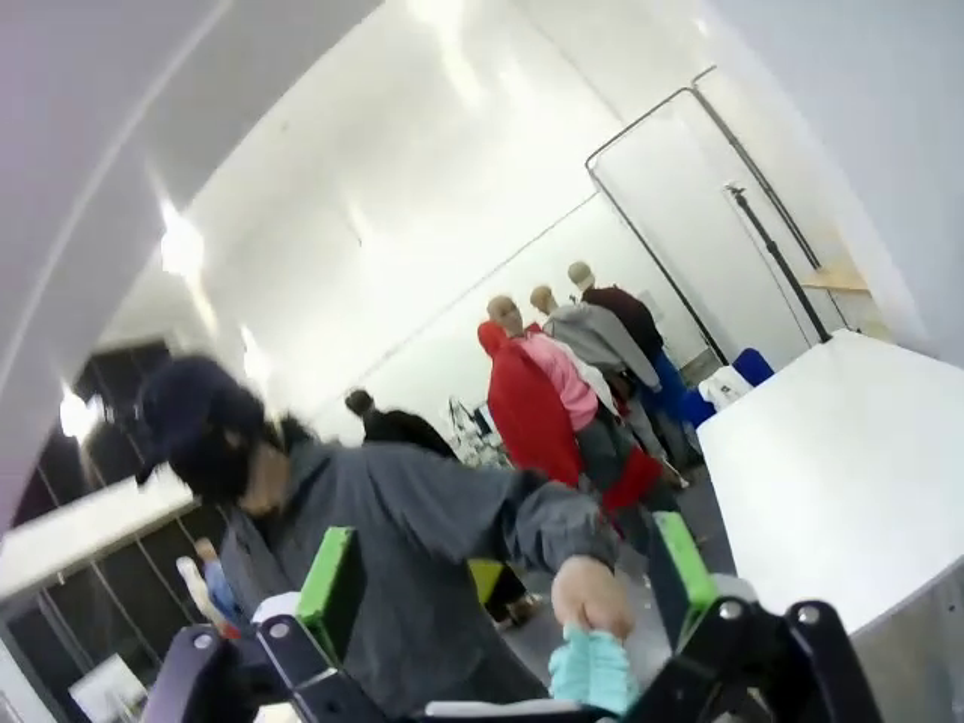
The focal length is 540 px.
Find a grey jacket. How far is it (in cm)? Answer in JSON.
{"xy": [594, 332], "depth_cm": 316.1}
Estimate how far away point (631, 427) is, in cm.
322.3
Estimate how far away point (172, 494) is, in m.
6.799
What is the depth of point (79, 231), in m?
1.837
